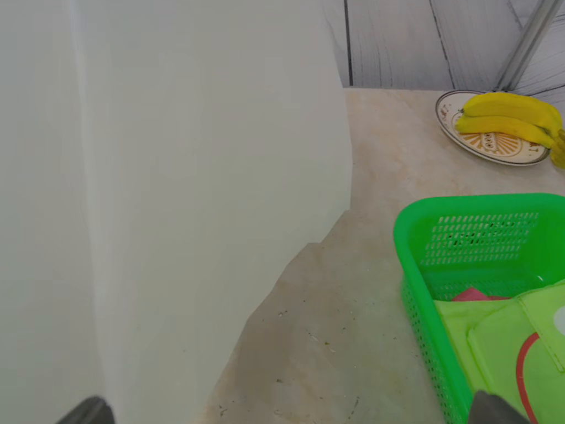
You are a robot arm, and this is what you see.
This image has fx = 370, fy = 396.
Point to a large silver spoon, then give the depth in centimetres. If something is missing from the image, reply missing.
missing
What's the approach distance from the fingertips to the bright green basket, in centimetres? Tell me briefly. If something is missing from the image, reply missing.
Something like 29.1 centimeters.
